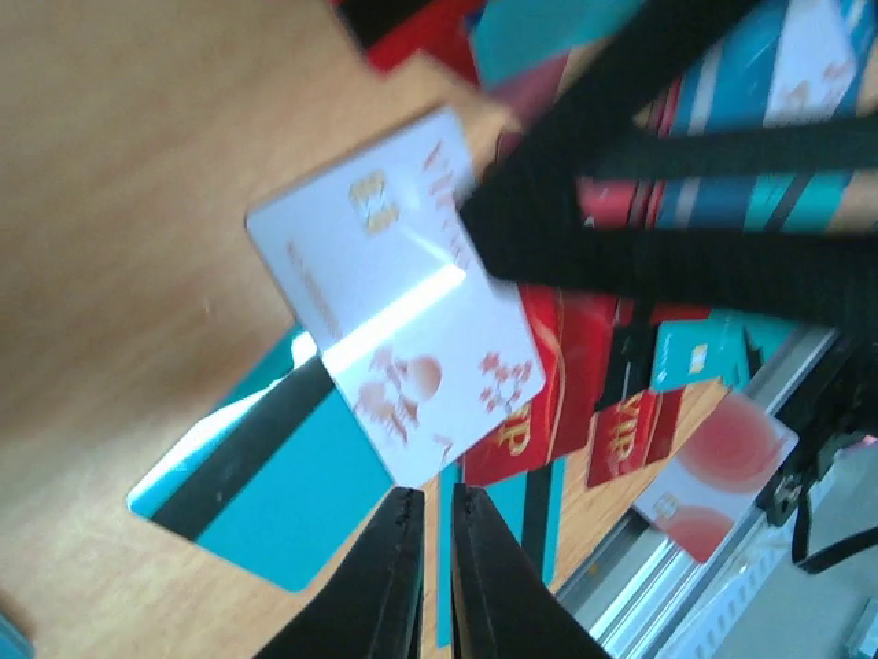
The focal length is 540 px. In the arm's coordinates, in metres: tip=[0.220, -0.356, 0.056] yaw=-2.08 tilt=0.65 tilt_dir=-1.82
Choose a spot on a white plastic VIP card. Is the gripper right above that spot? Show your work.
White plastic VIP card: at (366, 250)
Where the gripper would land: (333, 424)
Gap right in the picture ≈ 0.009 m
Gap up in the picture ≈ 0.042 m
Picture right, in the arm's axes = (cos(yaw), sin(yaw)) = (cos(-2.08), sin(-2.08)) = (-0.487, -0.873)
Picture up, in the arm's axes = (-sin(yaw), cos(yaw)) = (0.873, -0.487)
Move = gap right × picture right + gap up × picture up = 0.009 × (-0.487, -0.873) + 0.042 × (0.873, -0.487) = (0.032, -0.028) m
Goal = tip + move = (0.220, -0.356) + (0.032, -0.028) = (0.252, -0.384) m
Distance to move = √(0.032² + (-0.028)²) = 0.043 m
Lined up (within 0.02 m)? 0.043 ≥ 0.02, so no
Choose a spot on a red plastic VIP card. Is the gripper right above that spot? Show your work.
Red plastic VIP card: at (391, 28)
Where the gripper would land: (333, 424)
Gap right in the picture ≈ 0.015 m
Gap up in the picture ≈ 0.086 m
Picture right, in the arm's axes = (cos(yaw), sin(yaw)) = (cos(-2.08), sin(-2.08)) = (-0.487, -0.873)
Picture up, in the arm's axes = (-sin(yaw), cos(yaw)) = (0.873, -0.487)
Move = gap right × picture right + gap up × picture up = 0.015 × (-0.487, -0.873) + 0.086 × (0.873, -0.487) = (0.068, -0.055) m
Goal = tip + move = (0.220, -0.356) + (0.068, -0.055) = (0.288, -0.411) m
Distance to move = √(0.068² + (-0.055)²) = 0.087 m
Lined up (within 0.02 m)? 0.087 ≥ 0.02, so no
